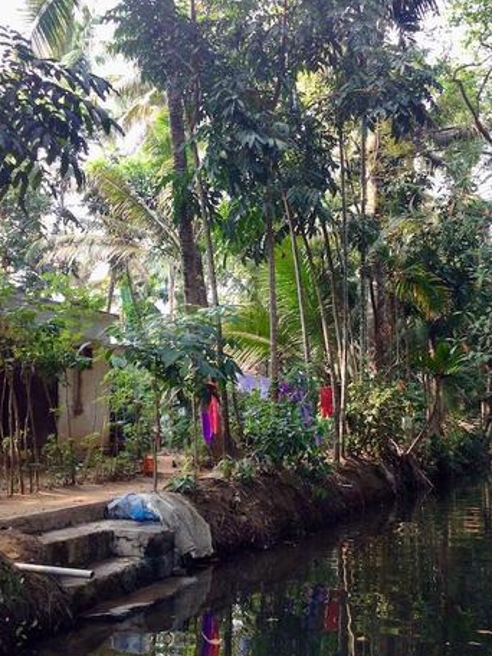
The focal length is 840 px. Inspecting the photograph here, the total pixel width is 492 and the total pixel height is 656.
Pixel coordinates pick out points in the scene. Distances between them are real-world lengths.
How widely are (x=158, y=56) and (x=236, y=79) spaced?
1.33 m

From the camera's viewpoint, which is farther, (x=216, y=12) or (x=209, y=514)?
(x=216, y=12)

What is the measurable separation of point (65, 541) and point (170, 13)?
7.88m

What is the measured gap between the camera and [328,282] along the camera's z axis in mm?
16527

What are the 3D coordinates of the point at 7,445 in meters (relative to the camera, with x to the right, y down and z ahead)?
(-3.02, 1.49, 10.69)

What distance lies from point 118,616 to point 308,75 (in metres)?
9.81

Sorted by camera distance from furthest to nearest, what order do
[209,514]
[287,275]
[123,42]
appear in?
[287,275], [123,42], [209,514]

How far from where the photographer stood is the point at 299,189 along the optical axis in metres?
12.5

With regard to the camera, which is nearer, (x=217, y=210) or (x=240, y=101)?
(x=240, y=101)

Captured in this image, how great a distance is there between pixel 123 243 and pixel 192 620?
15569 mm

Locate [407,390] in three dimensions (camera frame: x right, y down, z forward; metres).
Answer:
(3.39, 1.31, 17.59)

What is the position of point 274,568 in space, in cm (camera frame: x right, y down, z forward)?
(33, 283, 988)

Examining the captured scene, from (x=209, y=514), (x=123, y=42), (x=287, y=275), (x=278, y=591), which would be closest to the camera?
(x=278, y=591)

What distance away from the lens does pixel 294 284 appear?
16187mm

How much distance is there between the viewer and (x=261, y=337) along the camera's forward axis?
52.5 feet

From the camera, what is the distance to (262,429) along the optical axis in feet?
38.9

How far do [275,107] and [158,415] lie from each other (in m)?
5.30

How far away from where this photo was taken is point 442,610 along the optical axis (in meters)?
7.48

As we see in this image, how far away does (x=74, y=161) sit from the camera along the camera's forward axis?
207 inches

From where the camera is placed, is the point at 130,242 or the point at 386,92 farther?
the point at 130,242

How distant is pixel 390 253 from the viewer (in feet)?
55.6

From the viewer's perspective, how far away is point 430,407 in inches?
812

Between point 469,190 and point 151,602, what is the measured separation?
7.89m
